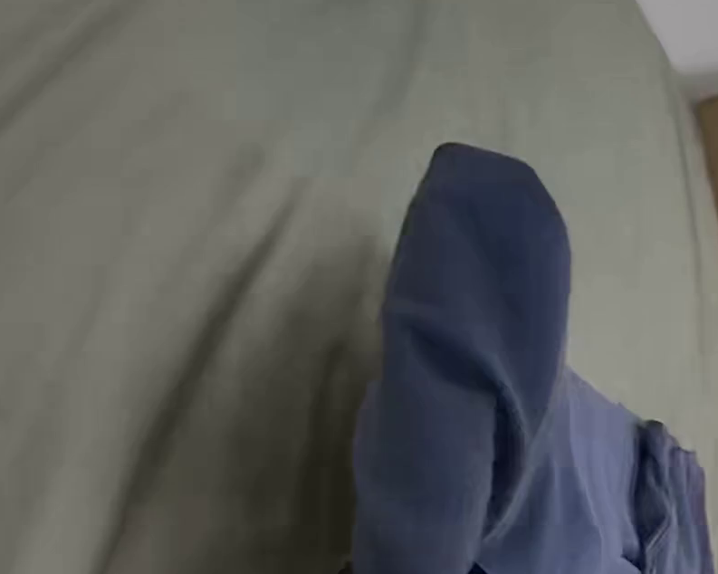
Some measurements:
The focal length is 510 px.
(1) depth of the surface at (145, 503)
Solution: Around 10.7 cm
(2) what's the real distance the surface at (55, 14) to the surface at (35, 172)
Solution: Around 5.3 cm
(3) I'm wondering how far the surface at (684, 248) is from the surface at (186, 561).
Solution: Around 62.4 cm
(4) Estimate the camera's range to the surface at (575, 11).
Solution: Around 51.7 cm
